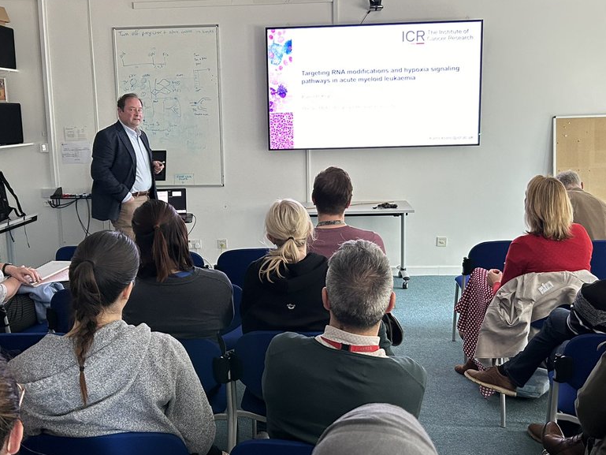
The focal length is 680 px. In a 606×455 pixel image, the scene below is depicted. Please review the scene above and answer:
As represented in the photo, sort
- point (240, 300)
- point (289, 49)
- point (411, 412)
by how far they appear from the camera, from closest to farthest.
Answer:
point (411, 412)
point (240, 300)
point (289, 49)

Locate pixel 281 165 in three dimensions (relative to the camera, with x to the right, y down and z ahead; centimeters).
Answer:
(-21, -61, 680)

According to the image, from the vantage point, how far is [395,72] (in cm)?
652

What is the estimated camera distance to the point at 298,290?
8.97ft

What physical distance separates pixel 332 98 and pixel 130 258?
4.76m

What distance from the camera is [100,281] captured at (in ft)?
6.35

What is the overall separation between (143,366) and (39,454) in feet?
1.13

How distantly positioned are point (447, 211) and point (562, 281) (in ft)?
11.6

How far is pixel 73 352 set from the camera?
1.81 meters

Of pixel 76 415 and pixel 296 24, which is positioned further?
pixel 296 24

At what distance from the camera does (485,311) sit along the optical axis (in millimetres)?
3557

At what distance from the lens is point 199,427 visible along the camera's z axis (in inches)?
78.7

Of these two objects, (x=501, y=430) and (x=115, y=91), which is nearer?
(x=501, y=430)

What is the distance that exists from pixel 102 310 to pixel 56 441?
39cm

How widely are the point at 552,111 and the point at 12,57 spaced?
5.25m

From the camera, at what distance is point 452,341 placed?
4868 mm

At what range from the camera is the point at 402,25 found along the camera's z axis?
21.2ft

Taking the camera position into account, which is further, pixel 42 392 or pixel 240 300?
pixel 240 300

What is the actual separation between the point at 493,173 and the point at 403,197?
897 mm

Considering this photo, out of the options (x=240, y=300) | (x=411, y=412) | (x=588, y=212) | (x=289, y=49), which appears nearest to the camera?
(x=411, y=412)

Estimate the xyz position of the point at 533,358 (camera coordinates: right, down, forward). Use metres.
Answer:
(1.00, 0.57, 3.00)

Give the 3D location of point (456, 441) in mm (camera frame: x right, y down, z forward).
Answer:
(750, 1049, 3352)

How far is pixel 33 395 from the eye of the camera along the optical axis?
1780 millimetres
